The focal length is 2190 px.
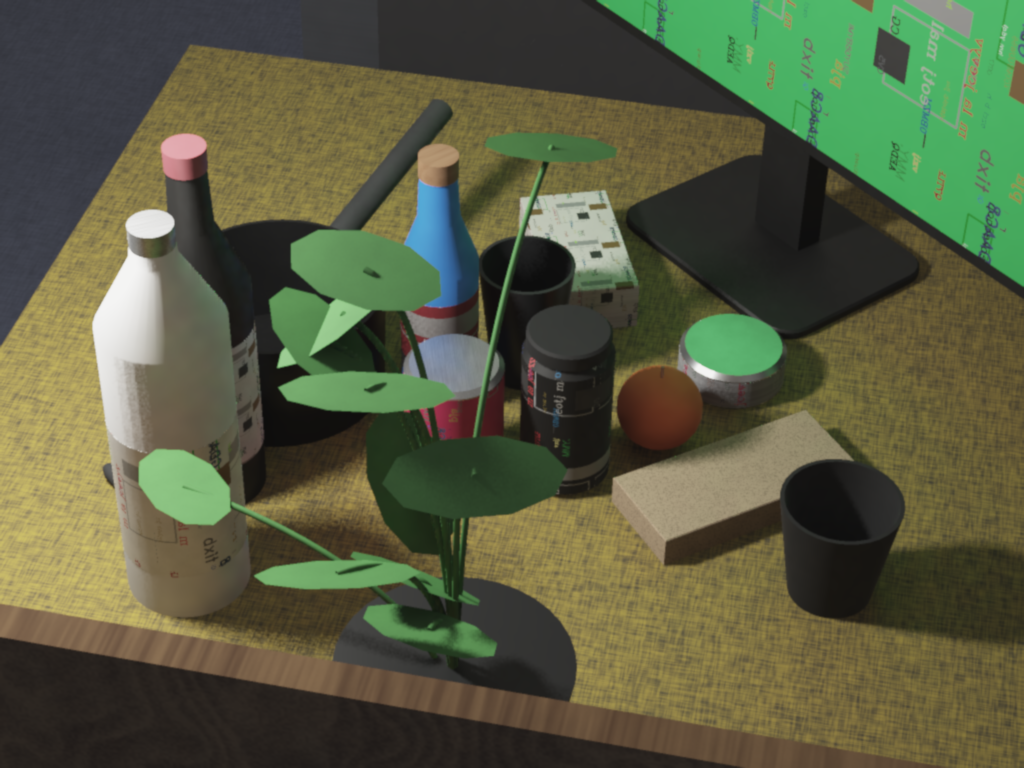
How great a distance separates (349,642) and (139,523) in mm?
224

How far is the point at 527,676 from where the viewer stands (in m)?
1.328

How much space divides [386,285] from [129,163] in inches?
33.78

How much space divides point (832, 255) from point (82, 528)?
67.8 cm

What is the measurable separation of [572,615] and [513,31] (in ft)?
5.756

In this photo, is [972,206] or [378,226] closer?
[972,206]

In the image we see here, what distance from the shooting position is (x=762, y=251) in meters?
1.870

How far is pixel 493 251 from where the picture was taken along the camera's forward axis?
1712 millimetres

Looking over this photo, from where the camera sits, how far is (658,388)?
5.421ft

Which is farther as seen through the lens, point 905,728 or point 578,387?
point 578,387

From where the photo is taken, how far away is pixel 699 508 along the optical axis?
1.603m

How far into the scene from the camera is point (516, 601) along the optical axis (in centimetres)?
137.6

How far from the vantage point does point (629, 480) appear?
1.624 m

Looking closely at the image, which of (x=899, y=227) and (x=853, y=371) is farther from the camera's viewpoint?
(x=899, y=227)

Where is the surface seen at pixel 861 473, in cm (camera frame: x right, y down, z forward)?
(24.8, 6.4, 155.2)

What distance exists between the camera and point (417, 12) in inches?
125.42

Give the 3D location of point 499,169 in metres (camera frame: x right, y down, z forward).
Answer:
(-0.011, -0.194, 1.975)
